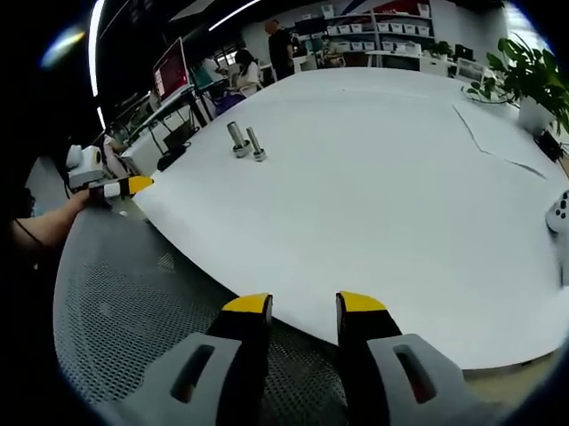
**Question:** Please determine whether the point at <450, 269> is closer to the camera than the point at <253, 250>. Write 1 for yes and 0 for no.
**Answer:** 1

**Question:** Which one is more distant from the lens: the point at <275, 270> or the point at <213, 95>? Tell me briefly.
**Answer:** Probably the point at <213, 95>.

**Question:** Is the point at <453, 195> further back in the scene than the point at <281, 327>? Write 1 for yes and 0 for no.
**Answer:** 1

